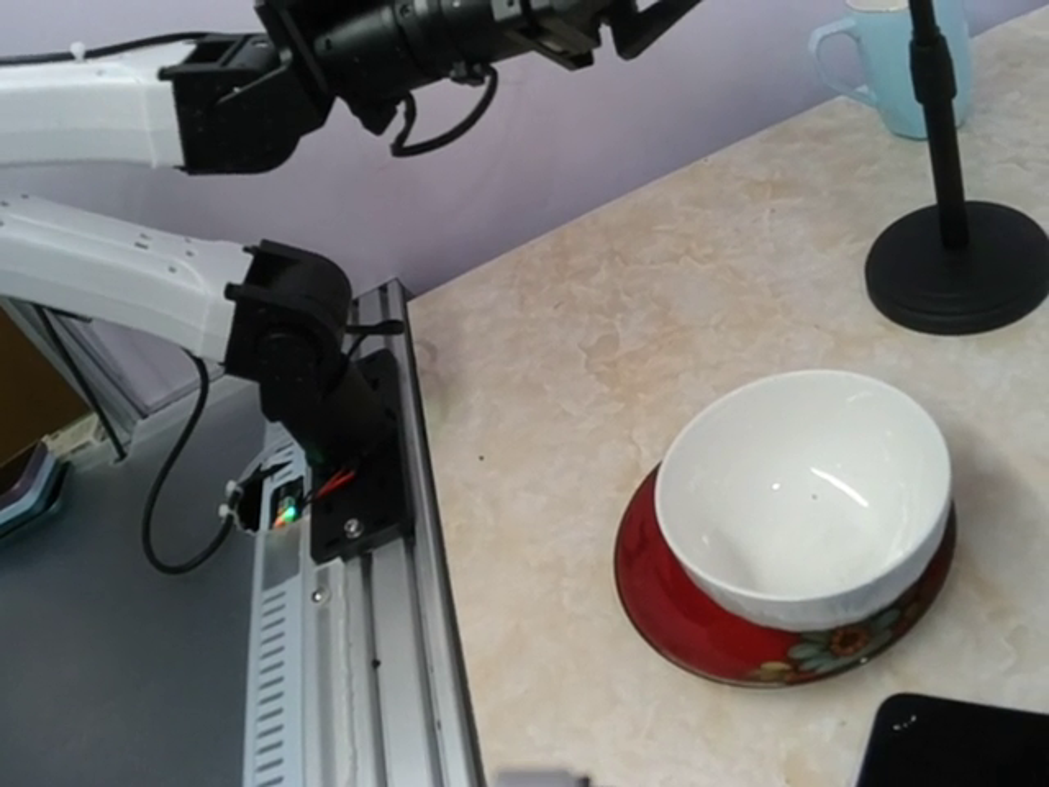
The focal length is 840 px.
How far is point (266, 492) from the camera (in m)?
0.596
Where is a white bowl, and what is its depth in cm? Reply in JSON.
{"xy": [803, 491], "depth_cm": 37.1}
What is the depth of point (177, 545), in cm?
59.1
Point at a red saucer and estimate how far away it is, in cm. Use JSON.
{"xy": [712, 643], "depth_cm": 34.6}
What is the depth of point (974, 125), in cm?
56.1
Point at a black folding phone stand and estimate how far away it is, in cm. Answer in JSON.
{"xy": [959, 269], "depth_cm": 44.0}
